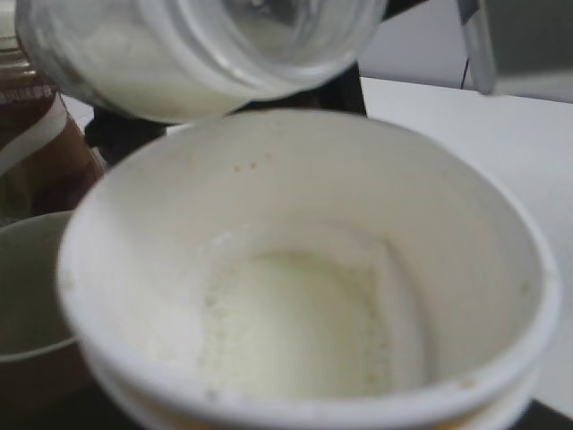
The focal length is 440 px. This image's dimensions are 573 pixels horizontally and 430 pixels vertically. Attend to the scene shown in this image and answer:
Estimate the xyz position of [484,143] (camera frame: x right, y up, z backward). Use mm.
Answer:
(197, 56, -441)

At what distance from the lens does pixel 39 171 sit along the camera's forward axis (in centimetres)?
21.9

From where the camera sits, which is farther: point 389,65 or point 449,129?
point 389,65

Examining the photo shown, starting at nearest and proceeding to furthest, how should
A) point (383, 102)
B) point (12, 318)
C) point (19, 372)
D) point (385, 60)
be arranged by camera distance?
point (19, 372) → point (12, 318) → point (383, 102) → point (385, 60)

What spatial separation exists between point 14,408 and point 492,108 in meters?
0.531

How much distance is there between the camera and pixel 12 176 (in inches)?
8.55

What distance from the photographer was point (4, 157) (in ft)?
0.697

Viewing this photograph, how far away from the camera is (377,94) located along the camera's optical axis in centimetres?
55.7

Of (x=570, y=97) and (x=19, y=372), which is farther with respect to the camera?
(x=570, y=97)

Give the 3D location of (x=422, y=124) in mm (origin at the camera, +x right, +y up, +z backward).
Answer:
(148, 83, -481)

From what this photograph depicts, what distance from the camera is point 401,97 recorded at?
1.809 ft

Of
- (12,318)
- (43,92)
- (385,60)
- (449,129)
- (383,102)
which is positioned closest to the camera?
(12,318)

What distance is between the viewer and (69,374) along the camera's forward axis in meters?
0.138

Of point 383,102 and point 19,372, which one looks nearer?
point 19,372

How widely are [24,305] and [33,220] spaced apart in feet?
0.116

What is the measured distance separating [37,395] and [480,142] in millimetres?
425

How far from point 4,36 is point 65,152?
5.8 centimetres

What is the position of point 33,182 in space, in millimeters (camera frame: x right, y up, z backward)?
(-125, 9, -220)

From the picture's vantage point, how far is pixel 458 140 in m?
0.448

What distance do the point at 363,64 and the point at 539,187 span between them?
0.329 m

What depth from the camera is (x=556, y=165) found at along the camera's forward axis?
406mm

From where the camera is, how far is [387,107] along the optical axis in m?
0.521

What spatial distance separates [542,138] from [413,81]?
202mm
